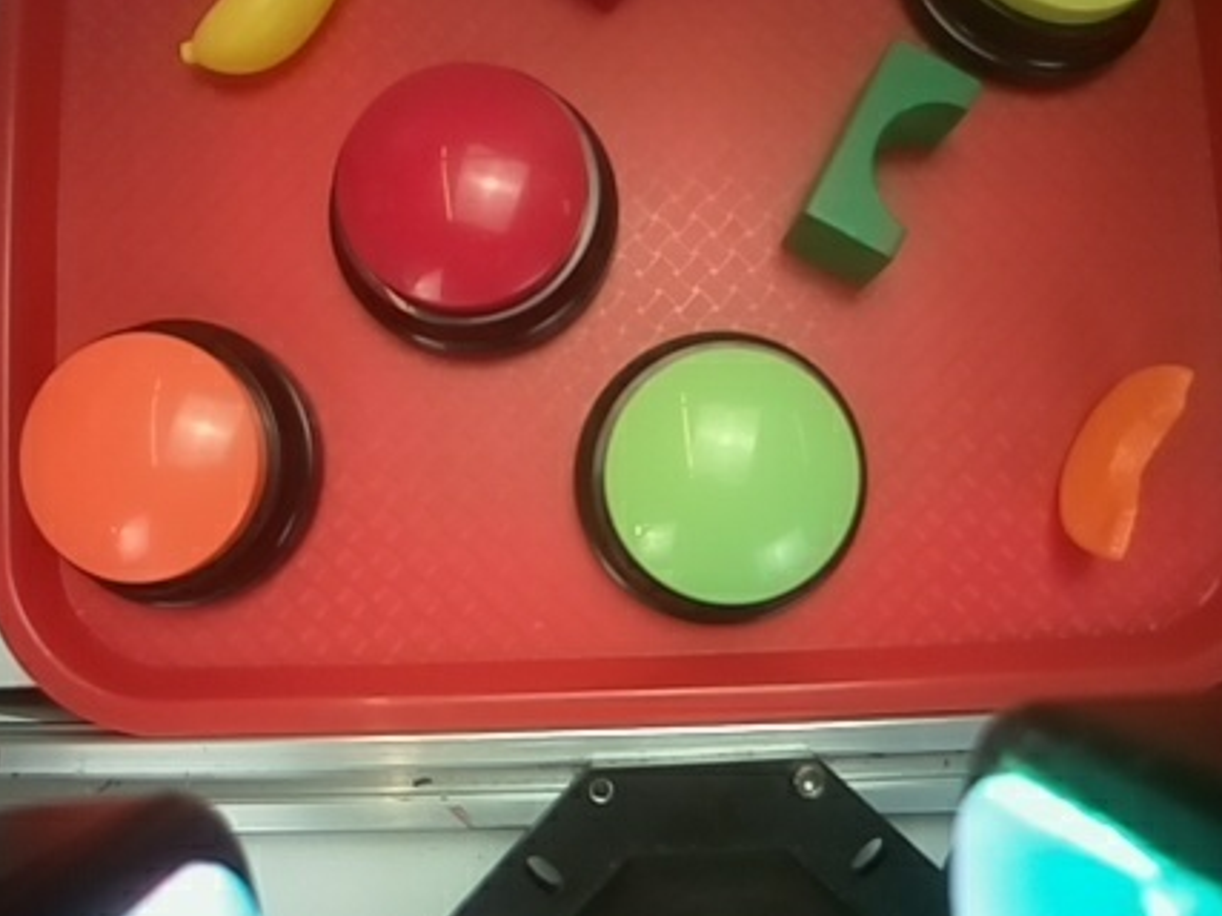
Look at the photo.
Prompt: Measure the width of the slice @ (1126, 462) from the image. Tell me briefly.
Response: Something like 0.9 in.

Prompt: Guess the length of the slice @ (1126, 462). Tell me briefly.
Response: Roughly 2.3 in at its longest.

